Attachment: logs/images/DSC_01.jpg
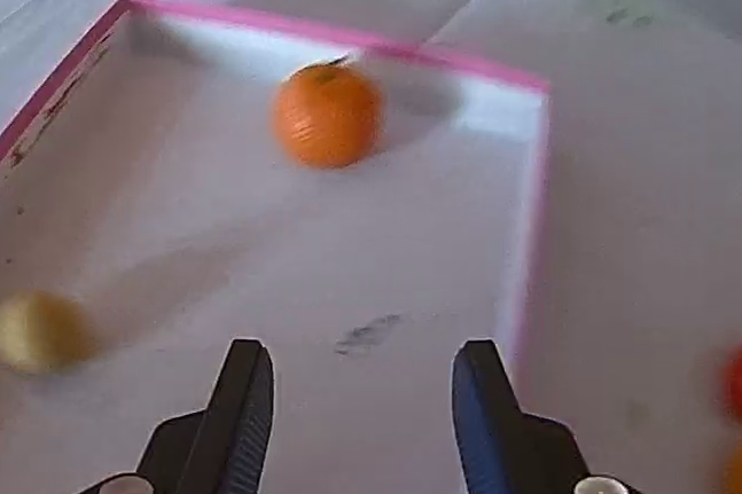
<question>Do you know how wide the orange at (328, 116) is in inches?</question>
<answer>1.6 inches</answer>
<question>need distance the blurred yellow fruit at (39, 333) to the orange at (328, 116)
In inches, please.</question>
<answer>4.8 inches</answer>
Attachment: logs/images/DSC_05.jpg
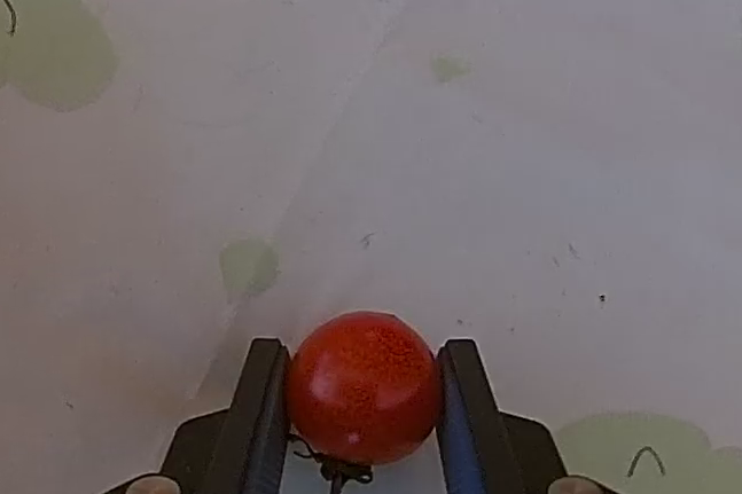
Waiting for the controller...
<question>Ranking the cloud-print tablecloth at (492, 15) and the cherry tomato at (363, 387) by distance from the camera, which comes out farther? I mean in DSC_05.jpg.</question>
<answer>the cloud-print tablecloth</answer>
